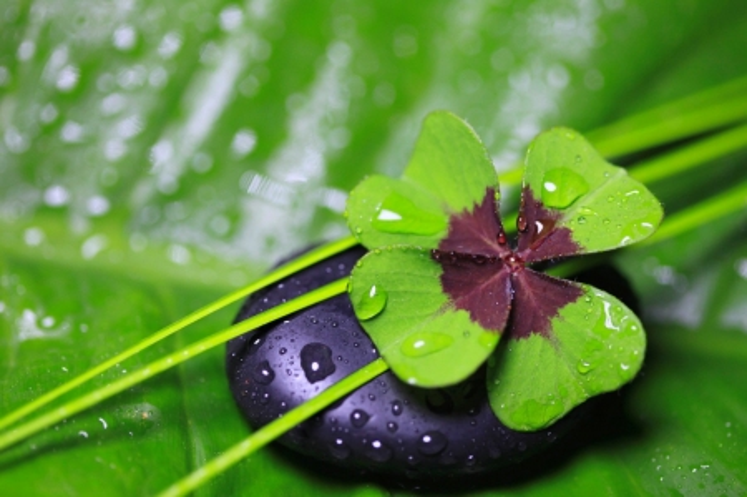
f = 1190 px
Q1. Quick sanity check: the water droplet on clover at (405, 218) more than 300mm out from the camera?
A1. Nope.

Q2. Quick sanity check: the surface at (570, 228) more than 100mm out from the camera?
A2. Yep.

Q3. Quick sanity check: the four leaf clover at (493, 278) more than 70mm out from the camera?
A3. Yep.

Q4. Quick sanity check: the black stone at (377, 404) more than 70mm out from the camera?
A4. Yep.

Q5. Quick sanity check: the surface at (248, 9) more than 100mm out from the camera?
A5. Yep.

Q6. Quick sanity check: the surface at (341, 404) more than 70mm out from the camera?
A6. Yep.

